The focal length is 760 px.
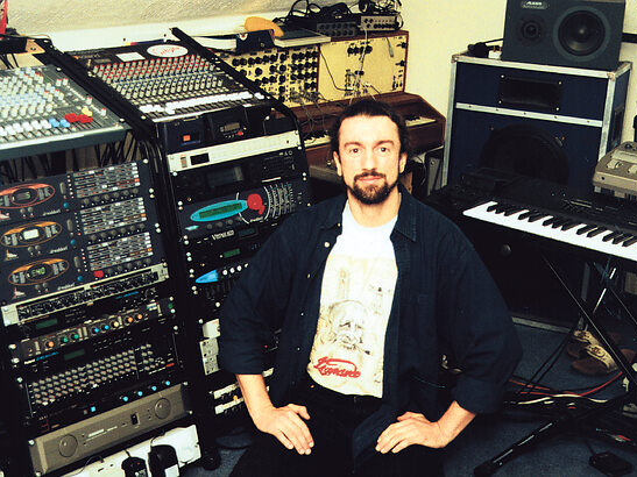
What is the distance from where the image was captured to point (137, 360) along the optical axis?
243 centimetres

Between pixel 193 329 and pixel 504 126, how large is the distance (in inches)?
70.9

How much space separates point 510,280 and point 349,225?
5.77ft

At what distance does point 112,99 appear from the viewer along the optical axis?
2500mm

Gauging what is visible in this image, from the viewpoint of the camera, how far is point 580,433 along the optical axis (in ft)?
9.03

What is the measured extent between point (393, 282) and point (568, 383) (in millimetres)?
1495

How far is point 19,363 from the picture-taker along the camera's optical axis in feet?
7.16

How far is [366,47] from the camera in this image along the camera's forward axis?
4.01m

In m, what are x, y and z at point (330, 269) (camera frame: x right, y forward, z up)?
(0.03, 2.00, -0.08)

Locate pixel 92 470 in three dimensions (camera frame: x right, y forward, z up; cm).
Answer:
(-70, 234, -72)

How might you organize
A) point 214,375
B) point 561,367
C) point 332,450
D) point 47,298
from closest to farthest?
point 332,450 < point 47,298 < point 214,375 < point 561,367

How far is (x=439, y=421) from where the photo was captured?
191cm

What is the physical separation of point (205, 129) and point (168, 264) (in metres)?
0.46

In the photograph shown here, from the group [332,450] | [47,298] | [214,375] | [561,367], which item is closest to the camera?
[332,450]

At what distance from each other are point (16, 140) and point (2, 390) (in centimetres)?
73

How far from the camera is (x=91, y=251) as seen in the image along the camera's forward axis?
2.30 m

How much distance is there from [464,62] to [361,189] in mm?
1807

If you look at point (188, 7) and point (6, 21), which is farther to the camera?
point (188, 7)

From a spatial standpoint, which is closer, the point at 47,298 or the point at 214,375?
the point at 47,298

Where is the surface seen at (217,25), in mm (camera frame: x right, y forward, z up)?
(-477, 3574, 1006)

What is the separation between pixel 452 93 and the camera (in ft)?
11.8

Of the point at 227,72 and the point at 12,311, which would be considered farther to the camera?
the point at 227,72

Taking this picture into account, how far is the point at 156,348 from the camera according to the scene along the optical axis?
2468mm
